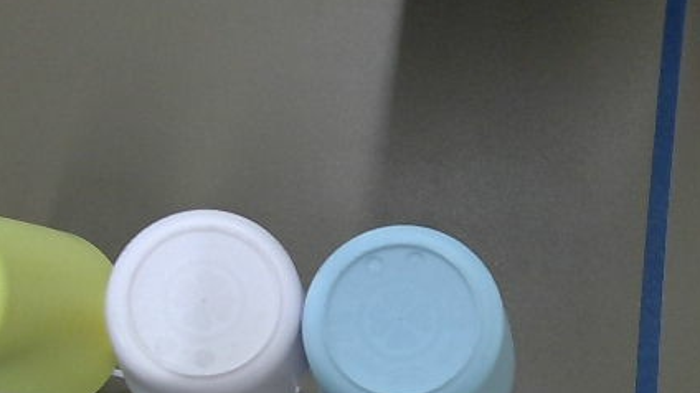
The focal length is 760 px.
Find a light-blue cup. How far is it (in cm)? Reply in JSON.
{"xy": [408, 339], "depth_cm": 21.4}
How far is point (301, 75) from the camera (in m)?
0.427
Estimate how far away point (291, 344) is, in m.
0.227
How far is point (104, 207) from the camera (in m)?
0.410
